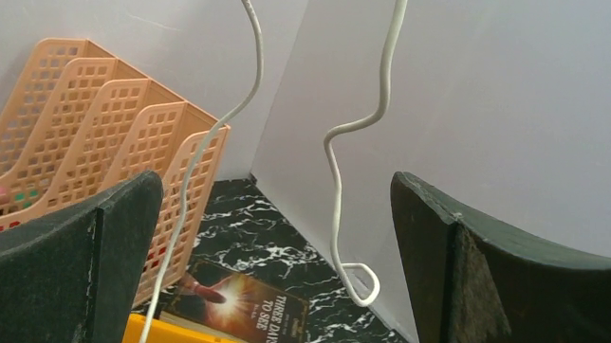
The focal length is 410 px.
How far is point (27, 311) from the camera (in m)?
0.074
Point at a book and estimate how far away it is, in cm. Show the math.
Pixel: (225, 304)
Endpoints: (177, 287), (304, 335)
Apparent size = sqrt((304 - 177)**2 + (335 - 287)**2) = 136 px
Actual size ~ 20.5 cm
Depth = focal length * actual size / apparent size = 410 * 20.5 / 136 = 61.8 cm
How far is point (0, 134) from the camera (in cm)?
62.2
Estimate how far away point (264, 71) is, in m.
0.924
